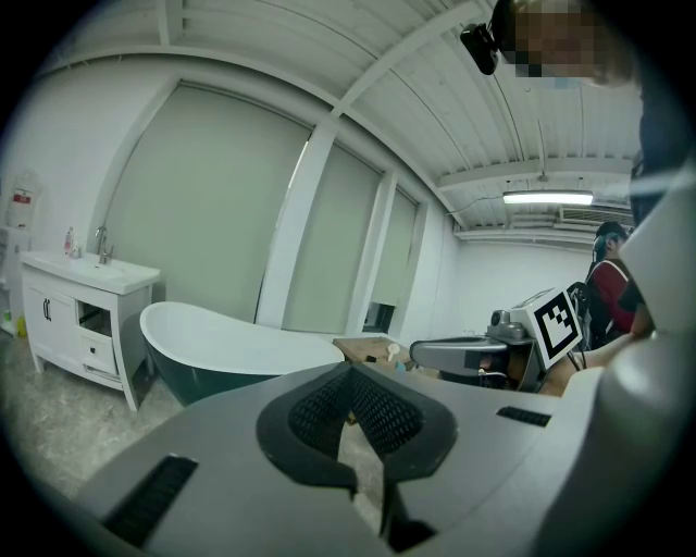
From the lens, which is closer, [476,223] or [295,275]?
[295,275]

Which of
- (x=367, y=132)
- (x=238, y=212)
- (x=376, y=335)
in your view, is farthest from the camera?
(x=376, y=335)

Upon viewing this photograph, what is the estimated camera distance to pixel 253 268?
4.332 feet

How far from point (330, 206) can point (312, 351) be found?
4.675 ft

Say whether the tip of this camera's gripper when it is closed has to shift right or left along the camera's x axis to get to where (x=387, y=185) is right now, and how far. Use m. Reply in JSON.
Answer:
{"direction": "right", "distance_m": 0.490}

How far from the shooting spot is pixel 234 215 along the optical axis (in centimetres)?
116.0

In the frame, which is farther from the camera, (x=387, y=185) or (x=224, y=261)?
(x=387, y=185)

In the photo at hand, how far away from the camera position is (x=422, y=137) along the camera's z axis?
148.6 centimetres

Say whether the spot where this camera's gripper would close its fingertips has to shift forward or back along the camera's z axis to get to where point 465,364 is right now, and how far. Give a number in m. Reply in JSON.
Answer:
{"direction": "forward", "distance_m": 0.029}

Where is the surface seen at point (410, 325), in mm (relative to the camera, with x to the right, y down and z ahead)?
(961, 709, 2397)

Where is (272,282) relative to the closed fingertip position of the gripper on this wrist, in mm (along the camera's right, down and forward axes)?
(-639, -34, 1185)

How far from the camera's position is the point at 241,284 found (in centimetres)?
128.1

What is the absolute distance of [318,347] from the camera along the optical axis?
123.0cm

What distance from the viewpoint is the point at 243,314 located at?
131.7 centimetres

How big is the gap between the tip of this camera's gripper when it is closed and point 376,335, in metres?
2.284

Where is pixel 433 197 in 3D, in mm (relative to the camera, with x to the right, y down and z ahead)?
(1409, -1370, 2376)

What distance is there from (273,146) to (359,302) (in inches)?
72.85

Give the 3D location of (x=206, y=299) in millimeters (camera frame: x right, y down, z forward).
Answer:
(-1201, 167, 1129)

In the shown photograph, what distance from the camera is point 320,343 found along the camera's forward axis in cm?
132.6

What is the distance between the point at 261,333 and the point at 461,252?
12.171 ft

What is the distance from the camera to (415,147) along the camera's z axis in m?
1.658

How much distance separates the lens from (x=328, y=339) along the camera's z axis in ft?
5.723

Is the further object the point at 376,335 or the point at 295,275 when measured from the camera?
the point at 376,335

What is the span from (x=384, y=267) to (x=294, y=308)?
4.306ft

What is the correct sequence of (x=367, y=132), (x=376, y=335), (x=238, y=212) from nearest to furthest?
(x=238, y=212) → (x=367, y=132) → (x=376, y=335)

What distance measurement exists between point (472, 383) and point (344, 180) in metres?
2.012

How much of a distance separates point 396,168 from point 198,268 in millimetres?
2413
